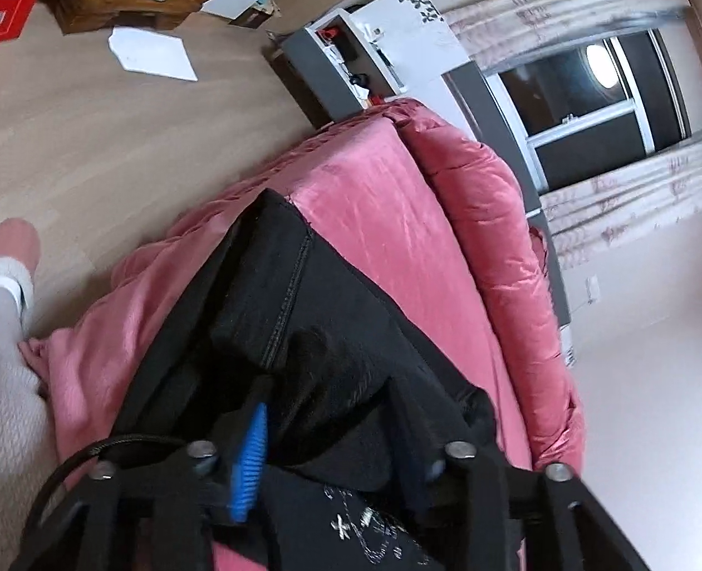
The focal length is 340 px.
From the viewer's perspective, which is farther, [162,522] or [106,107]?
[106,107]

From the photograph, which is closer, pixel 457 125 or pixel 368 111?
pixel 368 111

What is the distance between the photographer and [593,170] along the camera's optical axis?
5.721 ft

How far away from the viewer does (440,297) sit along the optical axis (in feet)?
1.551

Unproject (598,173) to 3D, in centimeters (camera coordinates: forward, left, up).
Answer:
(174.1, -164.5, 73.9)

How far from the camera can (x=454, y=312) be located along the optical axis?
51.5 cm

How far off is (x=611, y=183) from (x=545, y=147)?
48.8cm

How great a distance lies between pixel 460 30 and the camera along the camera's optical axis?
4.531 ft

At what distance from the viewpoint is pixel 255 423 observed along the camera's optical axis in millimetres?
89

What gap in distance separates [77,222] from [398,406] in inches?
25.84

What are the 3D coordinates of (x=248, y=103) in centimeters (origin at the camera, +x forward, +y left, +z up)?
(111.5, 37.4, 68.5)

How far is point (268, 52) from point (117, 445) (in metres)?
1.869

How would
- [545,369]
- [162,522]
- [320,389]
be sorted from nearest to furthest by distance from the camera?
[162,522], [320,389], [545,369]

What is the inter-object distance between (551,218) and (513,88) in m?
0.836

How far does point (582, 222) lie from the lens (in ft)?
5.861

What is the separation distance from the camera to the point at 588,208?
1722mm

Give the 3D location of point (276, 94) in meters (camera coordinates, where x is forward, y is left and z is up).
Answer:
(1.328, 0.320, 0.852)

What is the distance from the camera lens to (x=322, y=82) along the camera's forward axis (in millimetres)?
1371

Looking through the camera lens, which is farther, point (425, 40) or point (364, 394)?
point (425, 40)

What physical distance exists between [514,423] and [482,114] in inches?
60.96

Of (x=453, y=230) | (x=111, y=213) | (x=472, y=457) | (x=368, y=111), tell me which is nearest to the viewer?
(x=472, y=457)

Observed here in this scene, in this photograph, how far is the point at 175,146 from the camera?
748 mm

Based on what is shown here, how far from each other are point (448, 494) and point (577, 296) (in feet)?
8.873
